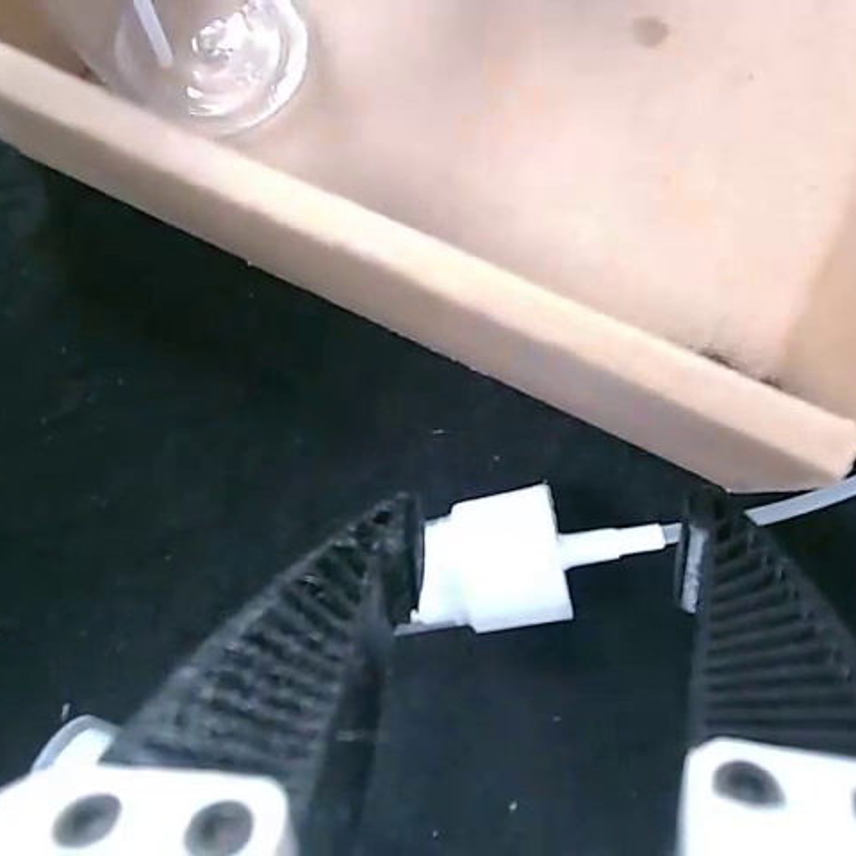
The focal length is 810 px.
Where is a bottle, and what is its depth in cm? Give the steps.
Location: (216, 66)
Edge pixels: (90, 68), (305, 68)
Span in pixels = 305 - 90 = 215 px
Real span ≈ 4.6 cm
Depth = focal length · real span / span in pixels = 810 · 4.6 / 215 = 17.3 cm
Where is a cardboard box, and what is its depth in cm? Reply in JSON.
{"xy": [685, 218], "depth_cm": 16.4}
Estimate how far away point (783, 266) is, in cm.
16.1
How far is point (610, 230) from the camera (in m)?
0.164
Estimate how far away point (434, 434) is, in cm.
15.4
